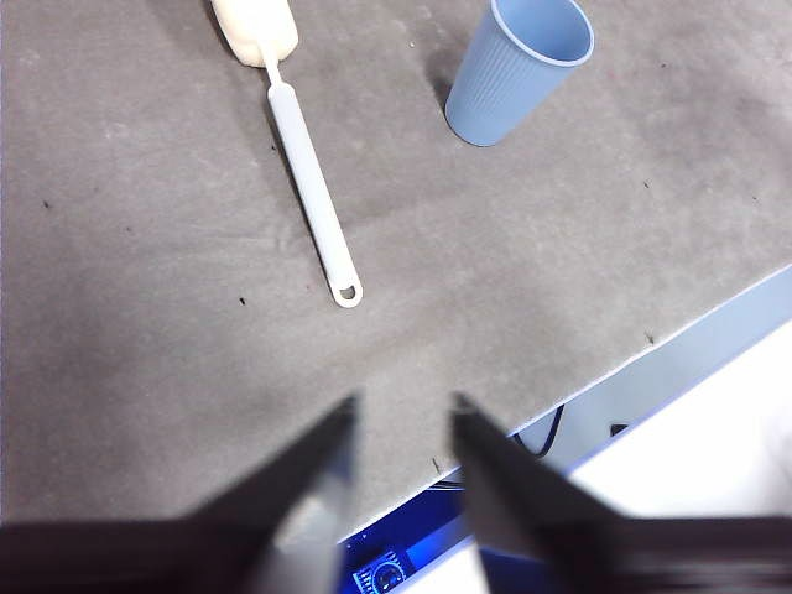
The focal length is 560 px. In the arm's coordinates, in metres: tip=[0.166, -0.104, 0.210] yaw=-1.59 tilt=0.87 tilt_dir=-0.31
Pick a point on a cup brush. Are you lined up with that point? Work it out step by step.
Cup brush: at (287, 118)
Going straight down, the gripper lands at: (283, 507)
Offset right in the image ~ -0.024 m
Offset up in the image ~ 0.250 m
Image right, in the arm's axes = (cos(yaw), sin(yaw)) = (cos(-1.59), sin(-1.59)) = (-0.019, -1.000)
Image up, in the arm's axes = (-sin(yaw), cos(yaw)) = (1.000, -0.019)
Move = offset right * image right + offset up * image up = -0.024 * (-0.019, -1.000) + 0.250 * (1.000, -0.019) = (0.250, 0.019) m
Target = tip + move = (0.166, -0.104) + (0.250, 0.019) = (0.416, -0.085) m
Length of the move = sqrt(0.250**2 + 0.019**2) = 0.251 m
Lined up (within 0.02 m)? 0.251 >= 0.02, so no
